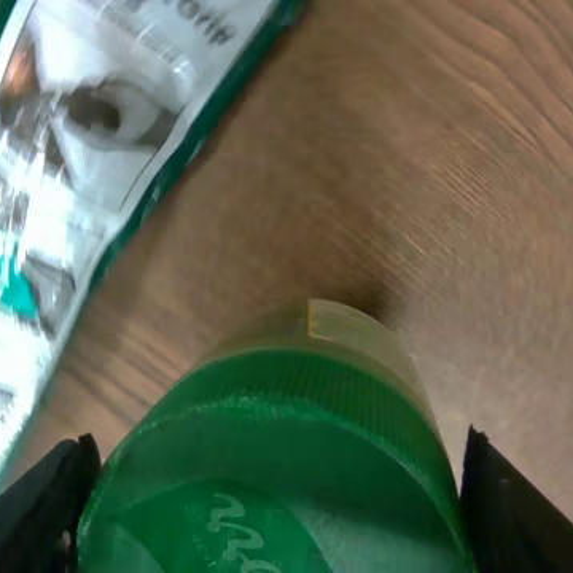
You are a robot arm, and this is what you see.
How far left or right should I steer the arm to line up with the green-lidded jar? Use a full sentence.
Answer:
Compared with the fingertips, the green-lidded jar sits off to the side by 0.2 centimeters to the right.
